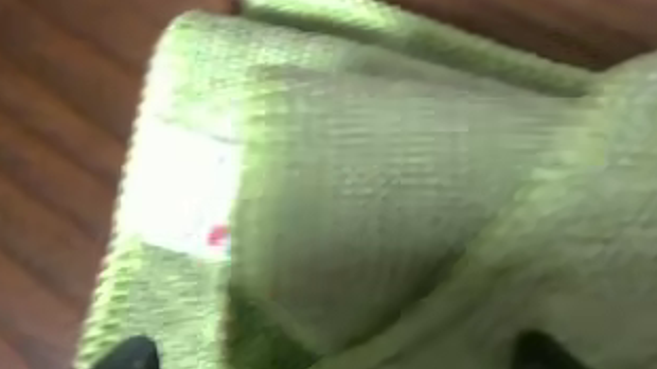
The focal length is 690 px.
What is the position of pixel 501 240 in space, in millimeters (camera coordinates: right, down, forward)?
(26, 8, 104)

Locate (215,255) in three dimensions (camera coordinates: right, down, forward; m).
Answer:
(-0.020, 0.012, 0.120)

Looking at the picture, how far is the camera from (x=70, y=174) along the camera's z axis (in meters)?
0.142

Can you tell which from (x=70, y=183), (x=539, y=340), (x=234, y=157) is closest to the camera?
(x=539, y=340)

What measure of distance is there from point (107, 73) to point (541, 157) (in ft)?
0.289

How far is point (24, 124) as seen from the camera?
5.64 inches

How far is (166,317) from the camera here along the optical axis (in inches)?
4.90

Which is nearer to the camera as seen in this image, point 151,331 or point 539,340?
point 539,340

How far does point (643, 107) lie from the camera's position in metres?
0.106

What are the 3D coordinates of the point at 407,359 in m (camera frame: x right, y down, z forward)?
(0.012, 0.026, 0.104)

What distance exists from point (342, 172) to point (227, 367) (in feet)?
0.132

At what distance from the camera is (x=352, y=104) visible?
0.103 metres

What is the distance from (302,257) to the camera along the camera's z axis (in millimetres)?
103

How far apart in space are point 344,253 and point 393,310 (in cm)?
1.2

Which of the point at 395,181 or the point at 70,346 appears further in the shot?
the point at 70,346

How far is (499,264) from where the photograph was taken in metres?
0.104

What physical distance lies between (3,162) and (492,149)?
0.102 meters

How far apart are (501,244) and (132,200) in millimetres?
64

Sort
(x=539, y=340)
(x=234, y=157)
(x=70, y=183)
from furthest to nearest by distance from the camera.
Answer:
(x=70, y=183) > (x=234, y=157) > (x=539, y=340)

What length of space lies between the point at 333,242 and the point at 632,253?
4.4cm

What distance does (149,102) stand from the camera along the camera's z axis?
12.1 centimetres

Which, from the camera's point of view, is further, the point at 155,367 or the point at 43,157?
the point at 43,157

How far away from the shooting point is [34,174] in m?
0.143
